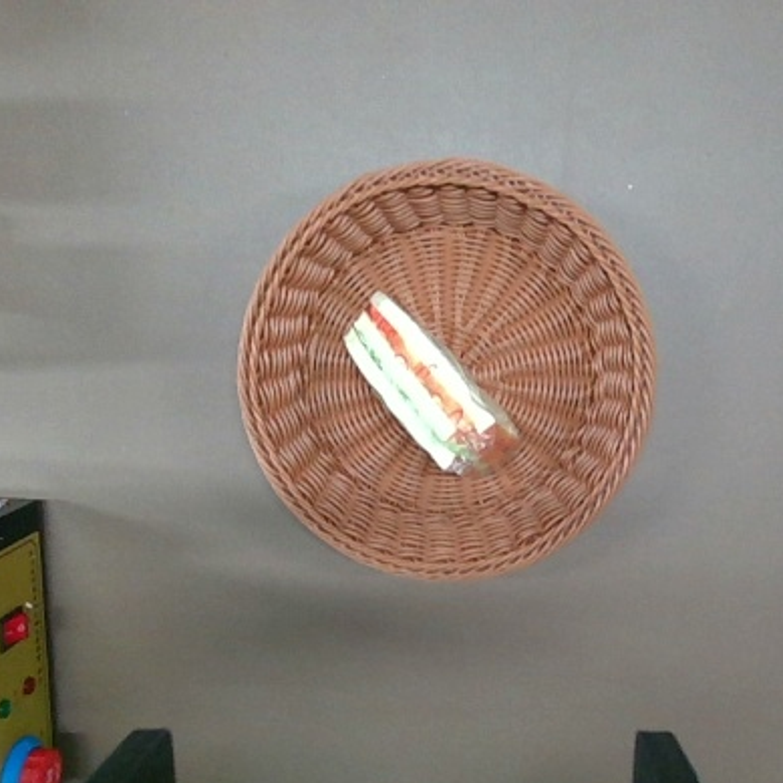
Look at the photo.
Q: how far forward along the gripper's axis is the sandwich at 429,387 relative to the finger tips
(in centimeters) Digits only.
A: 35.8
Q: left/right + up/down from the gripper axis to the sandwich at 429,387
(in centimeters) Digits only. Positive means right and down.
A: -1.1, -6.3
